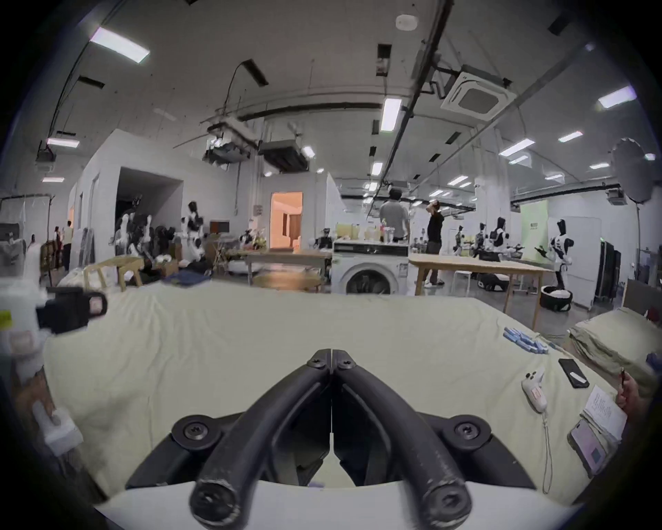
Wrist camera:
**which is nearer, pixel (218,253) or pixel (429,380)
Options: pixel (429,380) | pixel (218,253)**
pixel (429,380)

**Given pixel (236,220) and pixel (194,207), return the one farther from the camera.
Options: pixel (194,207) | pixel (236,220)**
pixel (236,220)

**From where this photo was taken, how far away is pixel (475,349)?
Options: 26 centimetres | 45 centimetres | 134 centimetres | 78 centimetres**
45 centimetres

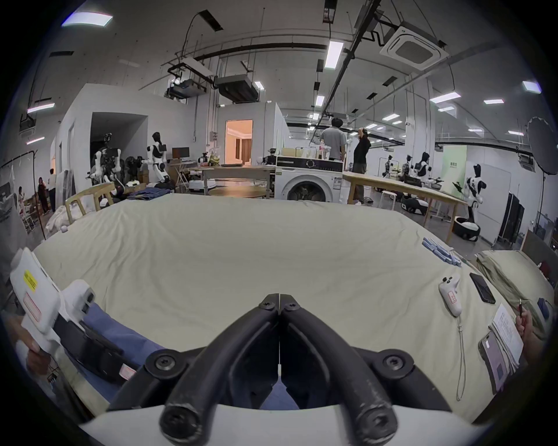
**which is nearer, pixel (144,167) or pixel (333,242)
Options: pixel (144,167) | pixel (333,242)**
pixel (333,242)

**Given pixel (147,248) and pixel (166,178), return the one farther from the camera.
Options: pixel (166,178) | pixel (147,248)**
pixel (166,178)

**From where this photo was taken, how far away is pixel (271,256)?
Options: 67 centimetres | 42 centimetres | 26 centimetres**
42 centimetres

